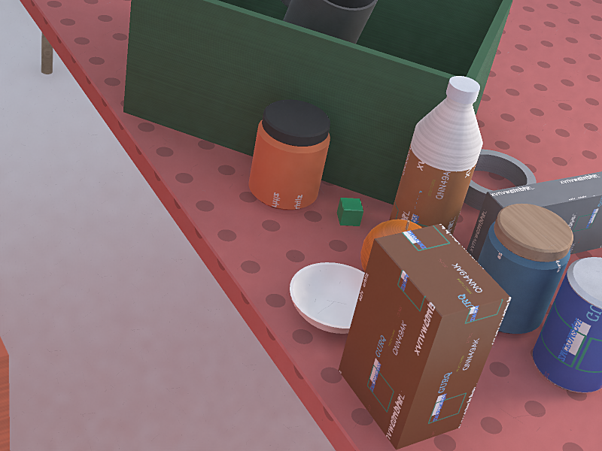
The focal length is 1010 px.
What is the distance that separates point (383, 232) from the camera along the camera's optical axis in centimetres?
97.8

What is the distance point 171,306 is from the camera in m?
1.93

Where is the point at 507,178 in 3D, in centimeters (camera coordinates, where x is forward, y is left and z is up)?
(120.9, -24.7, 5.6)

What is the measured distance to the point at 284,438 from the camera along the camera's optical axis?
1.72 meters

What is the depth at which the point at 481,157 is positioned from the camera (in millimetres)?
1201

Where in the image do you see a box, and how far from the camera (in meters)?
(421, 333), 0.782 meters

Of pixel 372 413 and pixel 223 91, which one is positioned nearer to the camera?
pixel 372 413

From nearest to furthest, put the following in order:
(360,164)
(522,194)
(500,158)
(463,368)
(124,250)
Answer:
(463,368) < (522,194) < (360,164) < (500,158) < (124,250)

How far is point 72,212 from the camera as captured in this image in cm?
210.1

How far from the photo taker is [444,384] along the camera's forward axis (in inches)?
32.20

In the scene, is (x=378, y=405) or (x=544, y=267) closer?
(x=378, y=405)

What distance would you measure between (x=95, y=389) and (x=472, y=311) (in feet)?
3.61

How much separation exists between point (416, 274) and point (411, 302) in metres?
0.02

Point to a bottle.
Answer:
(441, 160)

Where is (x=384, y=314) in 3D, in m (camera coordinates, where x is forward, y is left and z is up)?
(0.824, -0.068, -0.073)

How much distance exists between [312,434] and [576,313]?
0.92 meters

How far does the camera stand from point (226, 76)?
110.9cm

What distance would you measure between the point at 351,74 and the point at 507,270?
10.64 inches

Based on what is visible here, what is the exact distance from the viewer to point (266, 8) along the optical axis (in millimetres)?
1331
